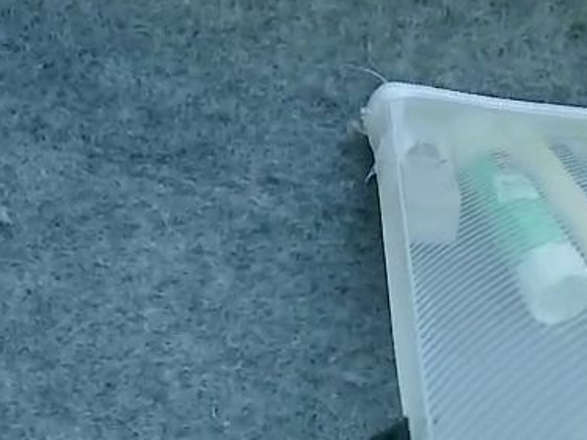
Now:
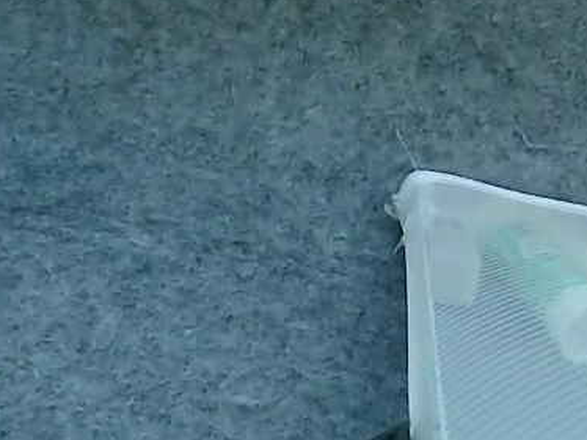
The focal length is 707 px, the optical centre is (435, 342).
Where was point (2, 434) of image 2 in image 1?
[108, 386]
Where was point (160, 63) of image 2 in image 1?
[294, 10]
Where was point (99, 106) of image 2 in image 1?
[227, 51]
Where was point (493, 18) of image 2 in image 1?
out of view
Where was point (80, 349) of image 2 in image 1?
[191, 308]
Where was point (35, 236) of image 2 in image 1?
[153, 185]
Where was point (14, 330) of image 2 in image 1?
[127, 281]
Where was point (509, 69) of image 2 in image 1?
out of view
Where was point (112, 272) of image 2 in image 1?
[228, 231]
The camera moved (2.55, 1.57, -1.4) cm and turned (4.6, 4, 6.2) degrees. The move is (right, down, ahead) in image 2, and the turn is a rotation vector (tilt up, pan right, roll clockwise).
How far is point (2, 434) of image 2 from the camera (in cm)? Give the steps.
In image 1: (108, 386)
Lens distortion: small
Without the rotation = (108, 386) rotated by (-4.6, -4, -6.2) degrees = (52, 486)
Disparity in y = 486 - 434 = 52 px
Pixels from centre = 486 - 342 = 144 px
Depth = (focal length * move down - pixels from centre * move ahead) / disparity = (707 * 1.57 - 144 * (-1.4)) / 52 = (1109.99 - (-201.6)) / 52 = 1311.59 / 52 = 25.2 cm
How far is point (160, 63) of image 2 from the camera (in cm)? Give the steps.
In image 1: (294, 10)
Lens distortion: small
Without the rotation = (294, 10) rotated by (-4.6, -4, -6.2) degrees = (216, 91)
Disparity in x = 216 - 160 = 56 px
Pixels from centre = 216 - 435 = -219 px
Depth = (focal length * move right - pixels from centre * move ahead) / disparity = (707 * 2.55 - (-219) * (-1.4)) / 56 = (1802.85 - 306.6) / 56 = 1496.25 / 56 = 26.7 cm
